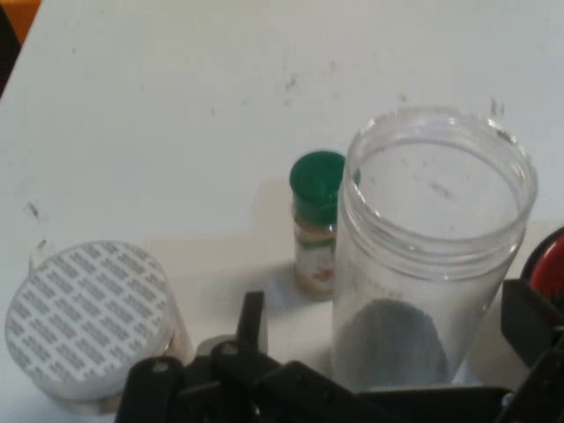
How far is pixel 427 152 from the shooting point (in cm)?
20.1

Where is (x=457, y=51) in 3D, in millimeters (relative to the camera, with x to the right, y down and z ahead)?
(161, -149, 502)

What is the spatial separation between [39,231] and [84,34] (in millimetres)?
243

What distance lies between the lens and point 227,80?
1.589 ft

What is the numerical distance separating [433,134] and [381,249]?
5.4 cm

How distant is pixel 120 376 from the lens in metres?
0.20

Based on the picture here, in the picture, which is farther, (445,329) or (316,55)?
(316,55)

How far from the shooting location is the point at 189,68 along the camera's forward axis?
49.7cm

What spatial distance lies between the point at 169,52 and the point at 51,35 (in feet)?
0.41

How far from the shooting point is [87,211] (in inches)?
15.50

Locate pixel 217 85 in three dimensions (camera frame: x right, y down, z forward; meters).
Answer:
(-0.061, -0.113, 0.481)

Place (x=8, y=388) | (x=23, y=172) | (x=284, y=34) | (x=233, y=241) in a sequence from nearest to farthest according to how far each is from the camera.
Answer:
(x=8, y=388) < (x=233, y=241) < (x=23, y=172) < (x=284, y=34)

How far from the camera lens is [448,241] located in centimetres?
15.9

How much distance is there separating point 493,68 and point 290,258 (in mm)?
274

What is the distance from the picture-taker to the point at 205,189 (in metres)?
0.40

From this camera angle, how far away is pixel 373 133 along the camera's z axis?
192mm

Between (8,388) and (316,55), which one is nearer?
(8,388)
